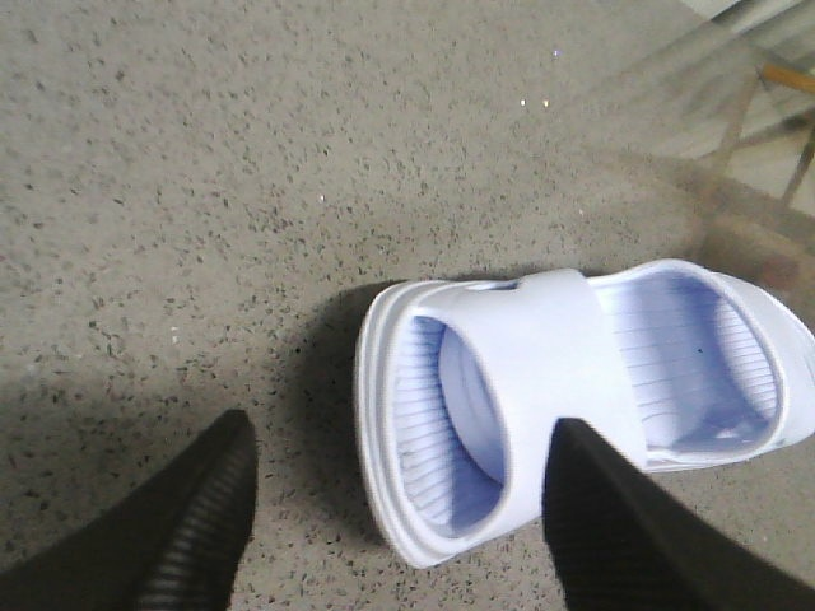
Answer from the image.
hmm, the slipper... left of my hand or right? right
